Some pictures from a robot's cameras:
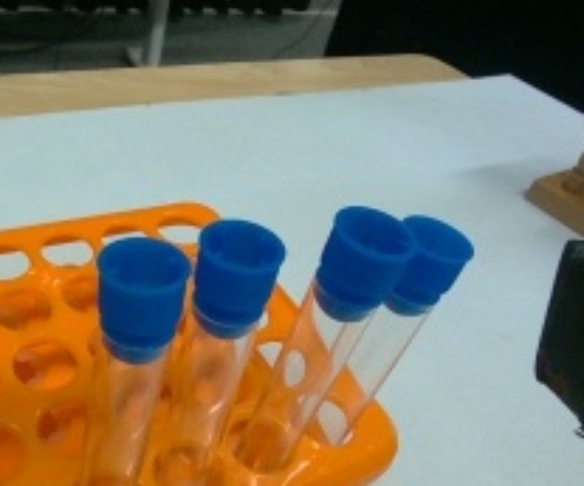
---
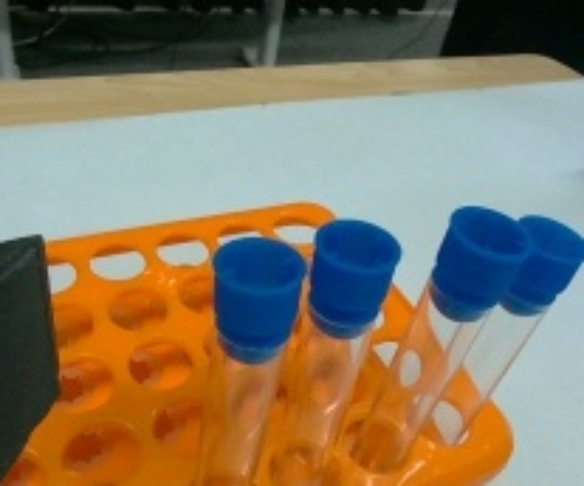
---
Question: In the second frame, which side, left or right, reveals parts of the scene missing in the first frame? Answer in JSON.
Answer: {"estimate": "left"}

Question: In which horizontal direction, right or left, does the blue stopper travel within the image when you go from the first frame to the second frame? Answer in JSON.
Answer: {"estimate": "right"}

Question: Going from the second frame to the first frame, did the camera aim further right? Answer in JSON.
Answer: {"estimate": "yes"}

